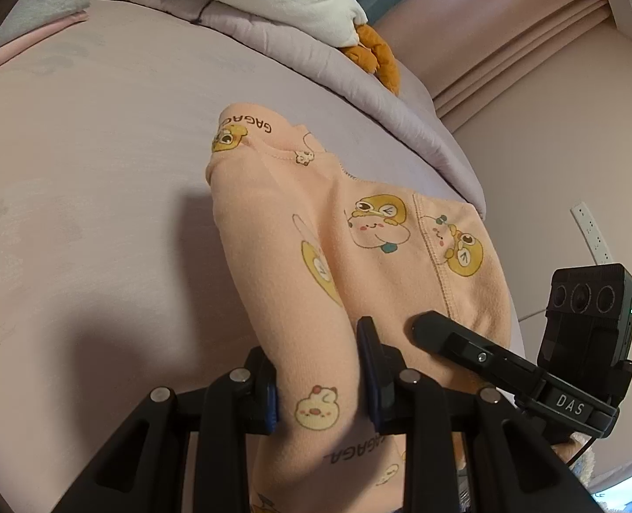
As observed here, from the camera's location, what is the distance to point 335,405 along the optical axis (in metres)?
0.076

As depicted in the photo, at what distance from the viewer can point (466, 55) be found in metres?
0.976

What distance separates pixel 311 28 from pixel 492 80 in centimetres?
128.9

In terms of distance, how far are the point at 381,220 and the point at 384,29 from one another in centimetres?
140.5

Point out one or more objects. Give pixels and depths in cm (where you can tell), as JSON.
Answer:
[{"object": "rolled lilac duvet", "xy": [320, 67], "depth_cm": 47.7}, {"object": "white power strip", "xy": [592, 233]}, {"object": "small peach garment", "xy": [372, 251], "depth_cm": 14.9}, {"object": "lilac bed sheet", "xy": [87, 215]}]

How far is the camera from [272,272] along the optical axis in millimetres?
92

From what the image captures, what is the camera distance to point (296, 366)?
0.080 metres

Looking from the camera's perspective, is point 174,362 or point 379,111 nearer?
point 174,362

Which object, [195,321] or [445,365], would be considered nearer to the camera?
[445,365]

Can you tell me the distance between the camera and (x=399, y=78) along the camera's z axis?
0.681m

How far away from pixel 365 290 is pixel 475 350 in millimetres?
74

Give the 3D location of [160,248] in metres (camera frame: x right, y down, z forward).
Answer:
(-0.117, -0.006, 0.176)

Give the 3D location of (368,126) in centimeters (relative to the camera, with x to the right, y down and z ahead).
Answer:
(12.1, -30.5, 56.4)

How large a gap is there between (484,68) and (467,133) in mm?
436

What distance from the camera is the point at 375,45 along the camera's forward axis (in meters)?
0.584

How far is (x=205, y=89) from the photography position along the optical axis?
0.940 ft

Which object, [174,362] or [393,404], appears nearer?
[393,404]

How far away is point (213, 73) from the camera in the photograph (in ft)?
1.035
